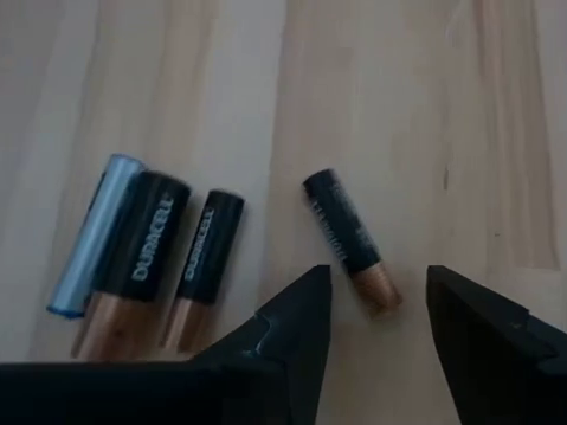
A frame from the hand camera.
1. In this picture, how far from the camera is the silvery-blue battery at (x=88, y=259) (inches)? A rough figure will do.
~4 inches
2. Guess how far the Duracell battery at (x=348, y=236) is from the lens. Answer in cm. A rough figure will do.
~11 centimeters
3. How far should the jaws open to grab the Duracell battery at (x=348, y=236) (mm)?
~11 millimeters
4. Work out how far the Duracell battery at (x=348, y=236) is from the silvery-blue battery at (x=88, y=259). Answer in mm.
~68 millimeters
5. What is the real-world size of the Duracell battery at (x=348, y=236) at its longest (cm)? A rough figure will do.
~4 centimeters
